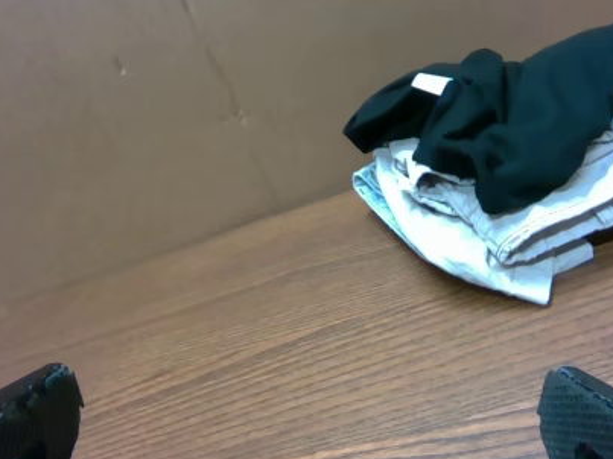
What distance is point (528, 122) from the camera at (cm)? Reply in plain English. Seen from the camera, point (528, 122) lies at a depth of 34.8 centimeters.
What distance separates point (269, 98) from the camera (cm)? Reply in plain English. From the viewpoint of this photo, point (269, 98) is 58.1 centimeters away.
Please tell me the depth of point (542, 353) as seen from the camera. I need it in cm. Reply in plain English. The camera is separated from point (542, 353) by 31.3 centimeters.
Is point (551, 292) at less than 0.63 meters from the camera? yes
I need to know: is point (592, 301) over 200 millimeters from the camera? yes
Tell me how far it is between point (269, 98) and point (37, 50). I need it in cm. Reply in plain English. Point (37, 50) lies at a distance from point (269, 98) of about 26.5 centimeters.
